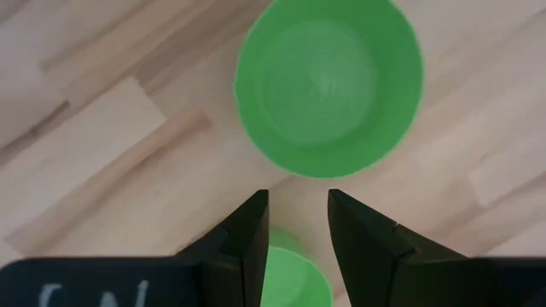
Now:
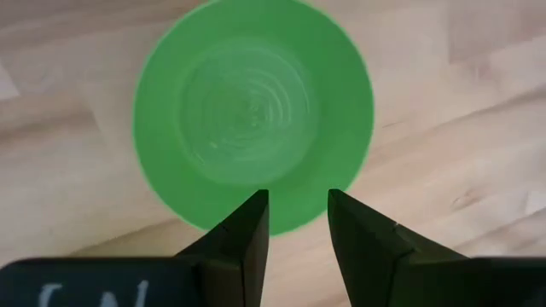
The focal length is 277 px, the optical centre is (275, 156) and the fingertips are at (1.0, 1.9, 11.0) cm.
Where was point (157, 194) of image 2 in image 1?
[267, 157]
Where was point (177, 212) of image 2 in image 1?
[289, 170]
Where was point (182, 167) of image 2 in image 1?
[276, 139]
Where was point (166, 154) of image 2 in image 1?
[263, 132]
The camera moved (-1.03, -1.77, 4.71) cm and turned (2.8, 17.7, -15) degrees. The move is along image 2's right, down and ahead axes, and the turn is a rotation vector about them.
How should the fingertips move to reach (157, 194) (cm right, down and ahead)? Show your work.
Same point in image 1: (267, 157)
Lens distortion: small
Without the rotation = (267, 157) rotated by (-2.8, -17.7, 15) degrees = (177, 157)
Shift in y = 157 - 194 = -37 px
Pixels from centre = 157 - 156 = 1 px
Depth = (focal length × move down - pixels from centre × move ahead) / shift = (277 × (-1.77) - 1 × 4.71) / (-37) = (-490.29 - 4.71) / (-37) = -495 / (-37) = 13.4 cm
Right of the camera = (x - centre x) × depth / focal length = (157 - 275) × 13.4 / 277 = -5.7 cm
Down from the camera = (y - centre y) × depth / focal length = (194 - 156) × 13.4 / 277 = 1.8 cm
Offset = (right, down, depth) - fingertips = (-5.7, 1.8, 13.4) - (1.0, 1.9, 11.0) = (-6.7, -0.1, 2.4) cm
Would closing now pinch that exact spot? no
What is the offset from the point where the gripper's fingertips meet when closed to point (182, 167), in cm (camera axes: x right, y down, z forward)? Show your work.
Same point in image 1: (276, 139)
Lens distortion: small
Without the rotation = (276, 139) rotated by (-2.8, -17.7, 15) degrees = (192, 141)
Shift in y = 141 - 167 = -26 px
Pixels from centre = 141 - 156 = -15 px
Depth = (focal length × move down - pixels from centre × move ahead) / shift = (277 × (-1.77) - (-15) × 4.71) / (-26) = (-490.29 - (-70.65)) / (-26) = -419.64 / (-26) = 16.1 cm
Right of the camera = (x - centre x) × depth / focal length = (182 - 275) × 16.1 / 277 = -5.4 cm
Down from the camera = (y - centre y) × depth / focal length = (167 - 156) × 16.1 / 277 = 0.6 cm
Offset = (right, down, depth) - fingertips = (-5.4, 0.6, 16.1) - (1.0, 1.9, 11.0) = (-6.4, -1.3, 5.1) cm
Would closing now pinch that exact spot? no
